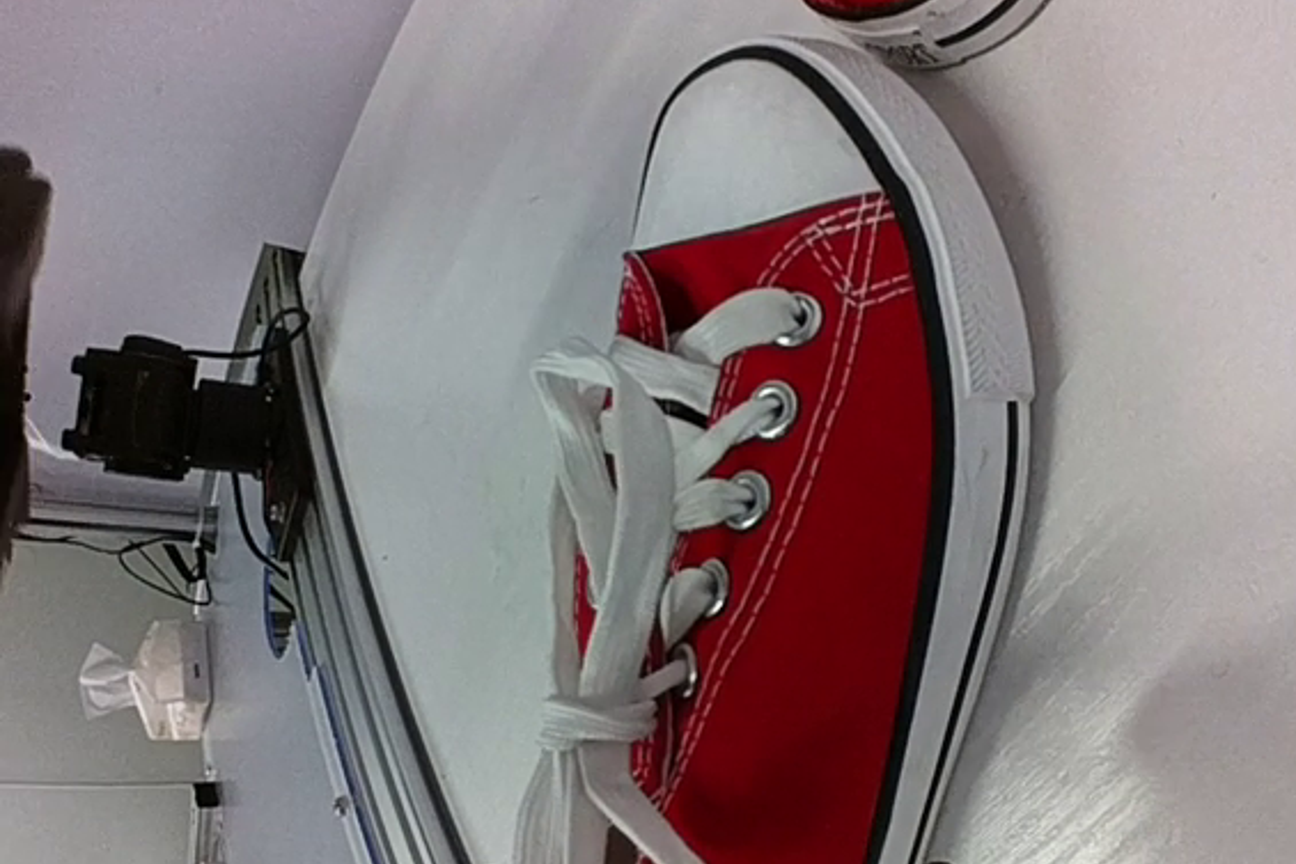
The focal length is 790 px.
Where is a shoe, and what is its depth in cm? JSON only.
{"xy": [792, 450], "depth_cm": 12.7}
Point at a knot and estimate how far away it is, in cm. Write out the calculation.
Location: (574, 720)
Opposite edges: (542, 724), (654, 724)
Apparent size = 654 - 542 = 112 px
Physical size: about 1.8 cm
Distance = focal length * physical size / apparent size = 790 * 1.8 / 112 = 12.7 cm
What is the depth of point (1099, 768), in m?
0.125
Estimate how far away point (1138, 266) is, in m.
0.126
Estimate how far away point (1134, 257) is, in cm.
12.7
